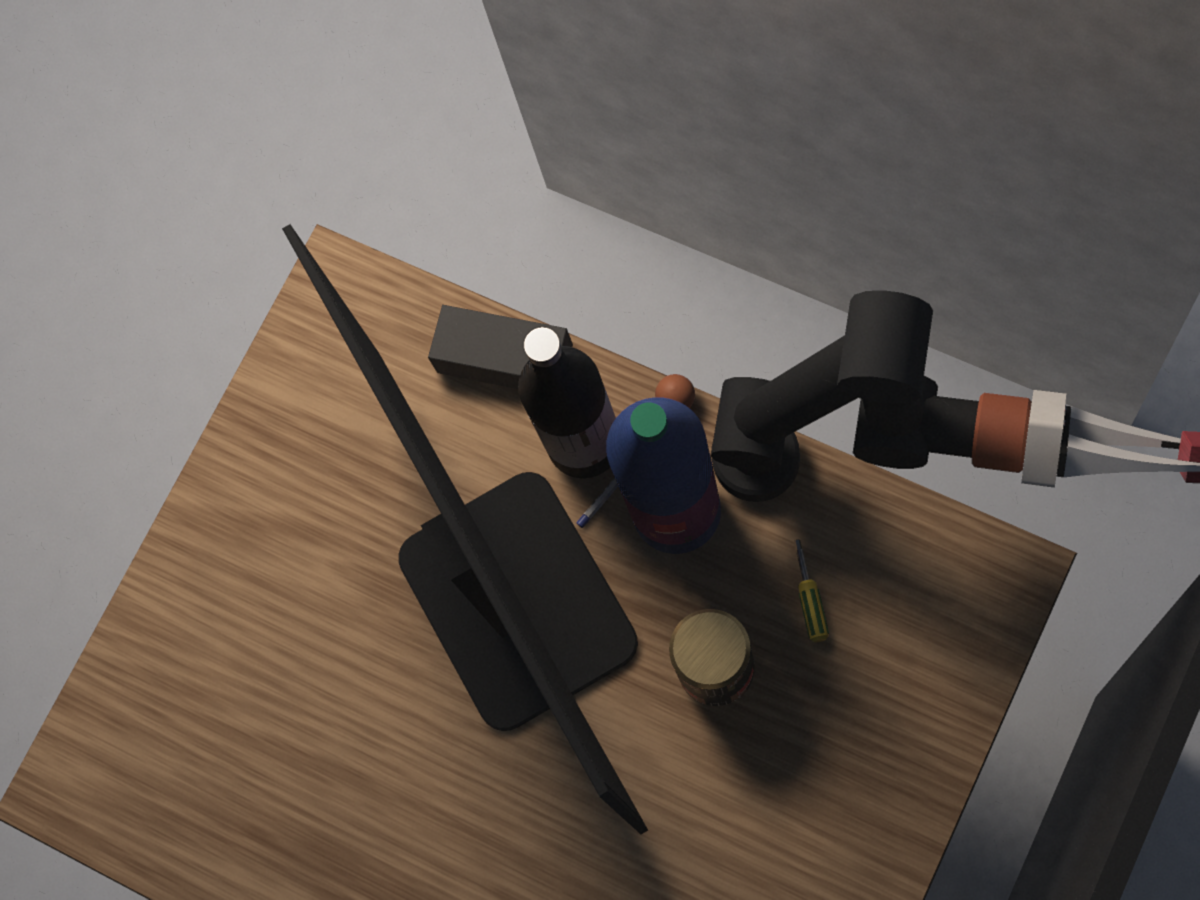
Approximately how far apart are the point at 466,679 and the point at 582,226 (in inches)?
39.90

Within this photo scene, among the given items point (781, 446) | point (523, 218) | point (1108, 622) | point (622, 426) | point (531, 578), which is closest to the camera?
point (622, 426)

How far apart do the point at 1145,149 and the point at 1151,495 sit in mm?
812

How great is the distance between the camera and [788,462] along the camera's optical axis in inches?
74.49

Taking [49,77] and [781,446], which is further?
[49,77]

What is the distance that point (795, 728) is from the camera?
185.6cm

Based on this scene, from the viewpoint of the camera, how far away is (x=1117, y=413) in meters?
2.544

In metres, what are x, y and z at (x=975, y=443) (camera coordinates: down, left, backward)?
(-0.006, -0.322, -1.677)

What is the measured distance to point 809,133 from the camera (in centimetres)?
217.4

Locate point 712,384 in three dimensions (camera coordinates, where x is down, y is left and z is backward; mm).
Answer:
(-89, -153, -2664)

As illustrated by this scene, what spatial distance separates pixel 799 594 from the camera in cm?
188.0

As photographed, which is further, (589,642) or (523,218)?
(523,218)

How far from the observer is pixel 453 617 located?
191.3 centimetres

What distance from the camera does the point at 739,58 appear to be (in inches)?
81.80

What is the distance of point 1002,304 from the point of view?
2378 mm

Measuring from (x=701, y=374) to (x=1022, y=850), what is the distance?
75.2 cm

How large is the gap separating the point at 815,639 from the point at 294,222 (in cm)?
124.5

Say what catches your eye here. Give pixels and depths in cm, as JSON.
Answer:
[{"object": "ball", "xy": [676, 389], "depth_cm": 192.0}, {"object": "box", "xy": [484, 345], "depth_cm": 194.3}]
